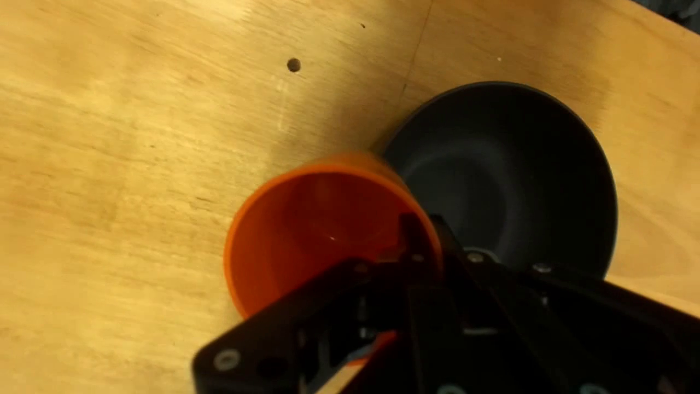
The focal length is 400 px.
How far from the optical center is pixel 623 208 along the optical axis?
1.092ft

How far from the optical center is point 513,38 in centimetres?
31.0

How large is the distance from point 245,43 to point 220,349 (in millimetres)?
239

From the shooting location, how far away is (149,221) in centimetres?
26.8

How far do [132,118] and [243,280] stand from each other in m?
0.172

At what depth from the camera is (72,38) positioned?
25.7 cm

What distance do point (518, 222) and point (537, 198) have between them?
0.023 metres

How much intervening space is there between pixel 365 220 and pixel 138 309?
169mm

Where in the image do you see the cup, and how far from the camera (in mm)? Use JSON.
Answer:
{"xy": [322, 213], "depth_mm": 221}

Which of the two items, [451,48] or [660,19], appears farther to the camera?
[660,19]

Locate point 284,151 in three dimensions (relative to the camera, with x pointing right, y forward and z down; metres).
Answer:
(-0.047, 0.282, -0.033)

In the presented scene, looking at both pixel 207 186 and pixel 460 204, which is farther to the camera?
pixel 460 204

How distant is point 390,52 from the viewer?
29.4 centimetres

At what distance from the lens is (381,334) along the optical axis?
0.130 metres

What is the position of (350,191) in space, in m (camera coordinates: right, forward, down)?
(0.000, 0.220, -0.004)

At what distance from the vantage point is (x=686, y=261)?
34.5 cm

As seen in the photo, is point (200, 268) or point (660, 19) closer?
point (200, 268)

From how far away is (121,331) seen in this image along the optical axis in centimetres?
26.8
